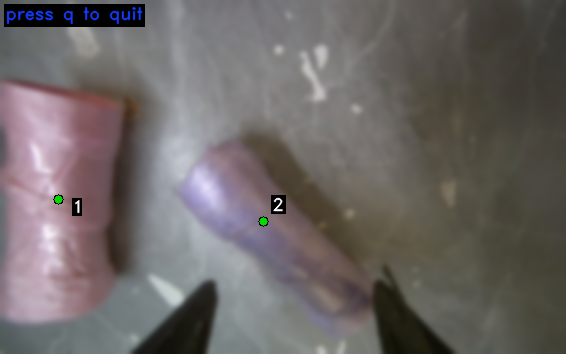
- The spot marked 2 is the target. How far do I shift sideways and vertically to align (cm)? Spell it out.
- Left by one centimetre, up by three centimetres
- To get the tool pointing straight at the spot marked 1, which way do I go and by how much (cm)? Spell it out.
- Left by ten centimetres, up by four centimetres
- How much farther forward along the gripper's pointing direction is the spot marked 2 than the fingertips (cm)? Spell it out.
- One centimetre
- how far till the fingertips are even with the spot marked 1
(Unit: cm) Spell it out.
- One centimetre
